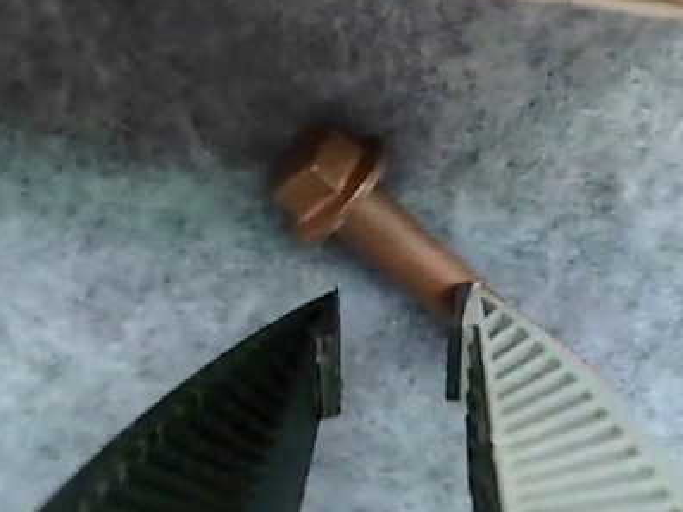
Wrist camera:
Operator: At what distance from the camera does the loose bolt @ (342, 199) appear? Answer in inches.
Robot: 4.5 inches
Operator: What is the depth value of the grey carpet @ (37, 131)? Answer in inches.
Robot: 4.6 inches
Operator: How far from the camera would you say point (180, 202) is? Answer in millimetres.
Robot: 123 millimetres
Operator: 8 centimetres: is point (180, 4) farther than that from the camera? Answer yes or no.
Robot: yes
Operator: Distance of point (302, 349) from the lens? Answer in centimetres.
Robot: 11.6 centimetres
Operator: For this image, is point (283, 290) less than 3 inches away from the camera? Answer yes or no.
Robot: no
